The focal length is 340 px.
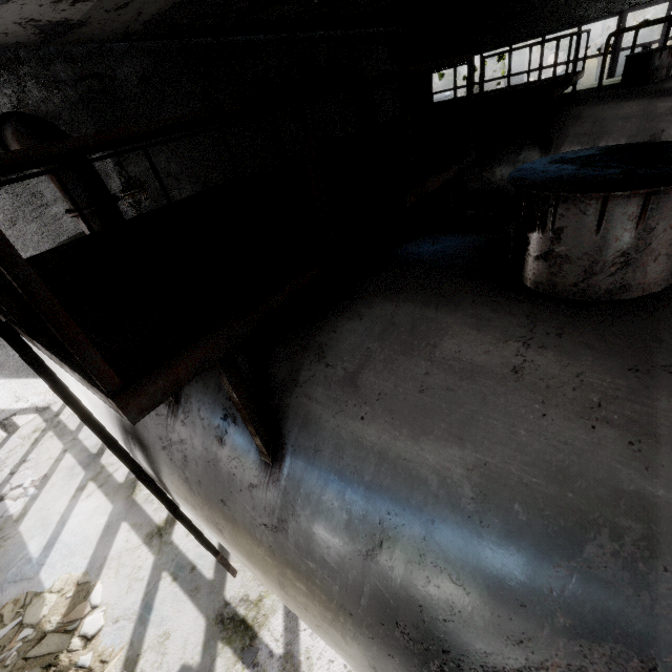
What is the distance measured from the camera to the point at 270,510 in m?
1.98

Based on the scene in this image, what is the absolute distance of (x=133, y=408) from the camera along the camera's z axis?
3.97 feet

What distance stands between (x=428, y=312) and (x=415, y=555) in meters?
1.13

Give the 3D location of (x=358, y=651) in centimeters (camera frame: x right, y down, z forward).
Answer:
(12, 165, 176)

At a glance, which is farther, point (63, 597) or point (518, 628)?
point (63, 597)

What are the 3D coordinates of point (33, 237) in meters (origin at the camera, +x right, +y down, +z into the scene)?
(-6.88, -2.23, 7.63)

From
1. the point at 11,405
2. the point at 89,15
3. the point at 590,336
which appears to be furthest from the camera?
the point at 11,405

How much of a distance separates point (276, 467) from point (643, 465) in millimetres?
1624

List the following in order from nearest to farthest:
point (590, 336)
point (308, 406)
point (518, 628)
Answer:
point (518, 628), point (590, 336), point (308, 406)

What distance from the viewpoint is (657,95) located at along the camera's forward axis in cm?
575

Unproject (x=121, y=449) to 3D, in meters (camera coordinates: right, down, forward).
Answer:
(-1.78, 0.94, 2.78)

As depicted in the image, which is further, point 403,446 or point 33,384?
point 33,384

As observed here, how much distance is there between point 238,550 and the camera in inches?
95.0

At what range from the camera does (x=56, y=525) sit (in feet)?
18.3

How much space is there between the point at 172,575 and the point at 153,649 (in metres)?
0.75

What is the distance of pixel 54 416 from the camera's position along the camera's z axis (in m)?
8.13

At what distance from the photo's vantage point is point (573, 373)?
1.32 meters

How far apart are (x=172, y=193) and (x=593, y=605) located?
11532 millimetres

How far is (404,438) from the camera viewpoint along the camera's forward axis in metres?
1.54

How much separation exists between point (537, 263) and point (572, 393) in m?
0.62

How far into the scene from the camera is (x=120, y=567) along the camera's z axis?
4.78m

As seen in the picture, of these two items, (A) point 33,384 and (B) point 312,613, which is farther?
(A) point 33,384

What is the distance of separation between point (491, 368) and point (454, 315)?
1.14ft
